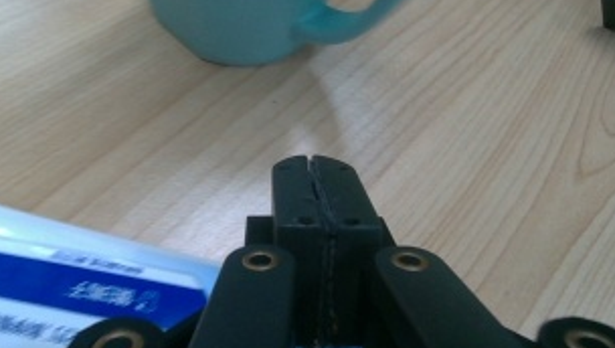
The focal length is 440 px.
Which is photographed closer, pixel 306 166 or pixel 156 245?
pixel 306 166

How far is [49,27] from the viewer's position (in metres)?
0.170

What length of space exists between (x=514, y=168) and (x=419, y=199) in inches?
1.69

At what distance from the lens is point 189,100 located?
0.540ft

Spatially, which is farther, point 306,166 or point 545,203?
point 545,203

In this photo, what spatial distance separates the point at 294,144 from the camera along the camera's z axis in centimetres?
16.3

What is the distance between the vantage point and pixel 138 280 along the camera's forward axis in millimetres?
103

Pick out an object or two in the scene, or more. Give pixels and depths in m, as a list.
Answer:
- toothpaste tube (5, 284): 0.100 m

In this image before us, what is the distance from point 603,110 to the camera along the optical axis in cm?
19.6

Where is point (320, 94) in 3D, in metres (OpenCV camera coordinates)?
(0.005, -0.031, 0.176)

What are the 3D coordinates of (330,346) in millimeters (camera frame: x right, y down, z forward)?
(5, 34, 85)

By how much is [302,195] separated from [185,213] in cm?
6.2

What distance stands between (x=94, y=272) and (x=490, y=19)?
199mm

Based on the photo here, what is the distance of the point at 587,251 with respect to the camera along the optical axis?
0.161 meters

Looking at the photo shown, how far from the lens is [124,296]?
10.0 cm

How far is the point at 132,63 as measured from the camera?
168mm

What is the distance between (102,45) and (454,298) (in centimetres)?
16.1

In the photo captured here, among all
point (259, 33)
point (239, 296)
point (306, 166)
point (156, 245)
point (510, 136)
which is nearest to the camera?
point (239, 296)
